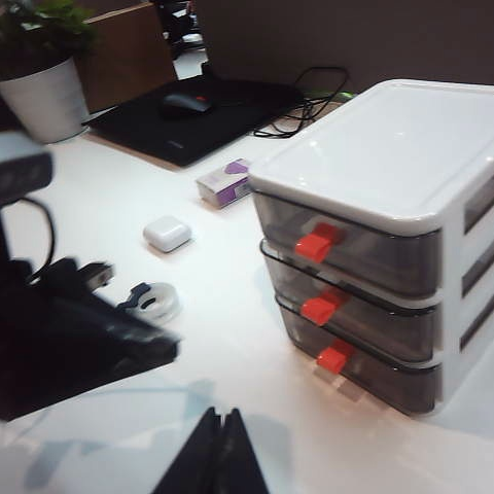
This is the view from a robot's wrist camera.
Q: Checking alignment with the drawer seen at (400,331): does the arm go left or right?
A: Right, as far as I can tell.
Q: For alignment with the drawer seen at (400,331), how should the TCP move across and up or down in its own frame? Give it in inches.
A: It's 3.2 inches right and 4.0 inches down.
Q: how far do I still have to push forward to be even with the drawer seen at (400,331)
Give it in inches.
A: About 5.7 inches.
